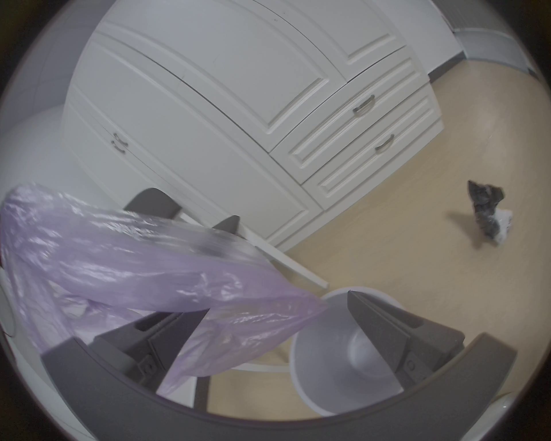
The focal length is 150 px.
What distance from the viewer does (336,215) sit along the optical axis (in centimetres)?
71.3

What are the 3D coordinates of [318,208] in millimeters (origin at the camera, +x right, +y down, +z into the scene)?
(199, -59, 679)

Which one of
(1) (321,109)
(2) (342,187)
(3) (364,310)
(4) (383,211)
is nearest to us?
(3) (364,310)

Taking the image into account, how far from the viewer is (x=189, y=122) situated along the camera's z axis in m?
0.447

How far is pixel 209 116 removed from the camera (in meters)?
0.442

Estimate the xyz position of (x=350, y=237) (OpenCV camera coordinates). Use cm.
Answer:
(31.6, 7.0, 58.5)

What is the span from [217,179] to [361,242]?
635mm

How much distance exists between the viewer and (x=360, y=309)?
73 mm

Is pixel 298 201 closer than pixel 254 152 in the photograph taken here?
No

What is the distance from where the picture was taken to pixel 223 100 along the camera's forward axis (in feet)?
1.353

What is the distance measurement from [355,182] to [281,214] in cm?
36.8

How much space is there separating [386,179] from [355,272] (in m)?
0.460

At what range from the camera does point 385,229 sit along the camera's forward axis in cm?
47.5

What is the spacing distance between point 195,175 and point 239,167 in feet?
0.662

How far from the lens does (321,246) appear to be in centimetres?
68.5

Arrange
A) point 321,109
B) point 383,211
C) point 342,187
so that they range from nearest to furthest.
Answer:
point 321,109 < point 383,211 < point 342,187

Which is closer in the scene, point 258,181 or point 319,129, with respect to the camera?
point 319,129

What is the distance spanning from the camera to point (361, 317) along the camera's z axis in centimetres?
7.1

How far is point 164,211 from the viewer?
1.768 feet

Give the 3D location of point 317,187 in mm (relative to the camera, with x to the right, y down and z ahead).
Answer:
(181, -143, 617)

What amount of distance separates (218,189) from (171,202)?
217mm

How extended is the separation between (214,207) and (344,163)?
0.605 metres

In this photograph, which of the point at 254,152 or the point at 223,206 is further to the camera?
the point at 223,206
